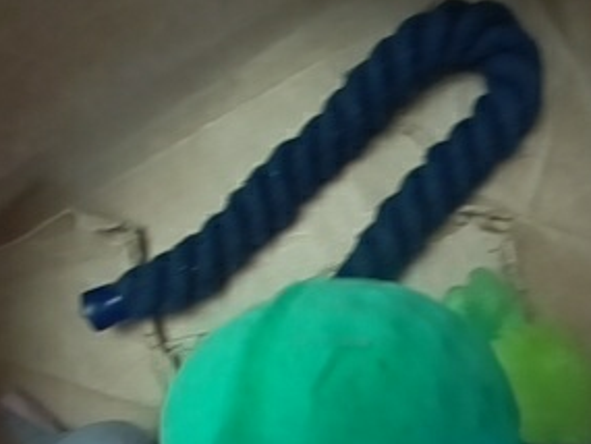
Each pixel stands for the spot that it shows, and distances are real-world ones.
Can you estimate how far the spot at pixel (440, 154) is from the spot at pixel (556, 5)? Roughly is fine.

My estimate is 6 centimetres.

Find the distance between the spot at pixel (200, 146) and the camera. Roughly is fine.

I'd estimate 22 centimetres.

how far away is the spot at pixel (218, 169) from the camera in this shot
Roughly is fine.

The camera is 22 centimetres from the spot at pixel (218, 169).

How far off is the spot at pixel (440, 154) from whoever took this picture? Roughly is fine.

Estimated at 20 centimetres.

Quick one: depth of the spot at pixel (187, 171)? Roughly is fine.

22 centimetres.

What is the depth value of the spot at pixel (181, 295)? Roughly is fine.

About 21 centimetres from the camera.

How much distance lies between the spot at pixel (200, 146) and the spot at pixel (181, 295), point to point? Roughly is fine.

I get 5 centimetres.

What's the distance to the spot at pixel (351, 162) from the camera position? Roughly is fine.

That's 21 centimetres.

